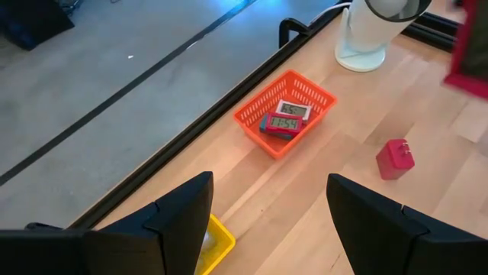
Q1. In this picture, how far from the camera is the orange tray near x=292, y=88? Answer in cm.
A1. 48.9cm.

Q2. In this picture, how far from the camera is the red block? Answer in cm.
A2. 36.5cm.

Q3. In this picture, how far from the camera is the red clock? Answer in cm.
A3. 44.1cm.

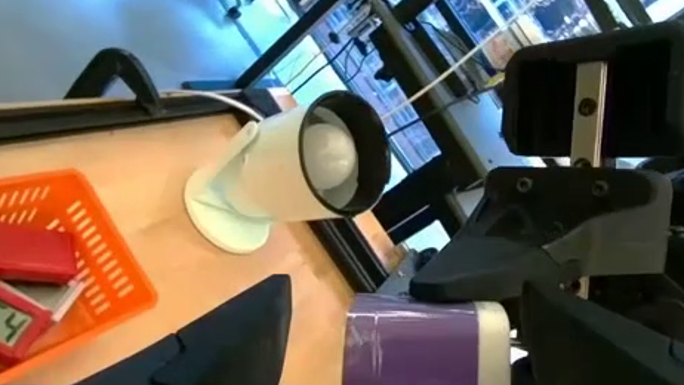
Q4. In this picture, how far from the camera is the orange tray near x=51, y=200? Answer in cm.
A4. 33.5cm.

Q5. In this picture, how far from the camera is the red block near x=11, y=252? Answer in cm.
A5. 29.5cm.

